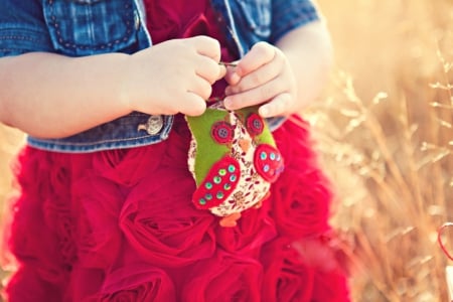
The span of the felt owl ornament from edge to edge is 7.9cm.
